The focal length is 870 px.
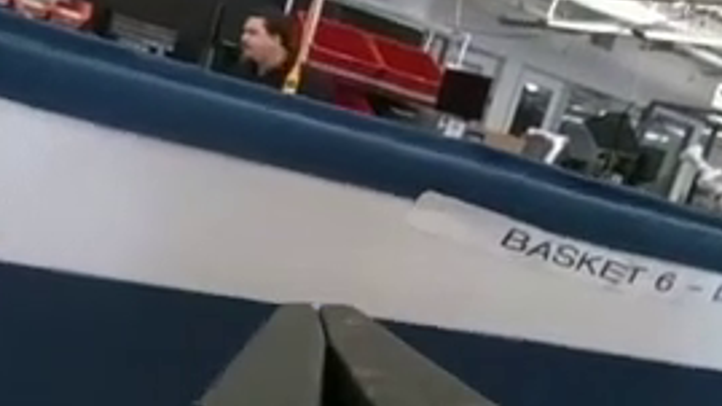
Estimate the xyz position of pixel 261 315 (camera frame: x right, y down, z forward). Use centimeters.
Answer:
(-2.0, 2.2, 16.7)

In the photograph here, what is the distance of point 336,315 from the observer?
0.102m

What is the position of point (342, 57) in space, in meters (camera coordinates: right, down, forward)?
(-0.110, -0.715, 4.305)

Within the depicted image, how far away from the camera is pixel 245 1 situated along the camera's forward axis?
13.772 ft

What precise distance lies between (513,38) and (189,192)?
512.0cm

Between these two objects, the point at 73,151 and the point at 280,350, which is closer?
the point at 280,350

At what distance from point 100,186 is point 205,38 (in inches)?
161.76

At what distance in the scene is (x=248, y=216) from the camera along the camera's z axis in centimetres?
15.7

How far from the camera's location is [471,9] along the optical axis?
5039mm

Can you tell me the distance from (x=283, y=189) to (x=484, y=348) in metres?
0.068

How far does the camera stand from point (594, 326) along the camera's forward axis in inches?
8.51

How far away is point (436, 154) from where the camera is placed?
0.583 feet

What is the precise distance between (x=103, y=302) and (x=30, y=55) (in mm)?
46

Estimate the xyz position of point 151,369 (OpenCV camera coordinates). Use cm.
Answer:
(-3.9, 3.1, 15.9)

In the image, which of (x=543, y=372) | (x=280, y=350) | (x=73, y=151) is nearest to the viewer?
(x=280, y=350)

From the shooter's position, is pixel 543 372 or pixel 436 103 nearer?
pixel 543 372

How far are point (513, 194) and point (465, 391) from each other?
0.111 meters

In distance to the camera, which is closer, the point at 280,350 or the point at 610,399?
the point at 280,350

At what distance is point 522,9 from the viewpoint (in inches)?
202.85

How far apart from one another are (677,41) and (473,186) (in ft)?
18.230

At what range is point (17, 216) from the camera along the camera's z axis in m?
0.136

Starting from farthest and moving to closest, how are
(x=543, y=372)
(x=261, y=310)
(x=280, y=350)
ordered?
(x=543, y=372)
(x=261, y=310)
(x=280, y=350)

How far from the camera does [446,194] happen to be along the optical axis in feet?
0.589
